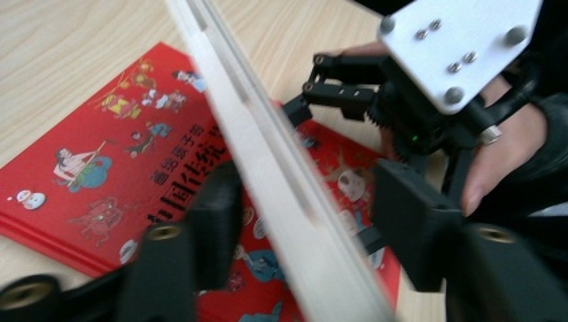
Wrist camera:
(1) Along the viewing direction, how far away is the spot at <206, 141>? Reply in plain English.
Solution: It's about 0.21m away.
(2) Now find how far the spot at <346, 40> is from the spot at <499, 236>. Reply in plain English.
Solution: It's about 0.34m.
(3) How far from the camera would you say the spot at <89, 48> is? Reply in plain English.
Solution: Roughly 0.24m.
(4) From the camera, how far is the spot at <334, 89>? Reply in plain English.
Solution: About 0.20m.
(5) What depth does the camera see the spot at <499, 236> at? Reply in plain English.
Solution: The camera is 0.07m from the spot at <499, 236>.
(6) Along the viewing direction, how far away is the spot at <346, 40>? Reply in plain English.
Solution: It's roughly 0.36m from the lens.
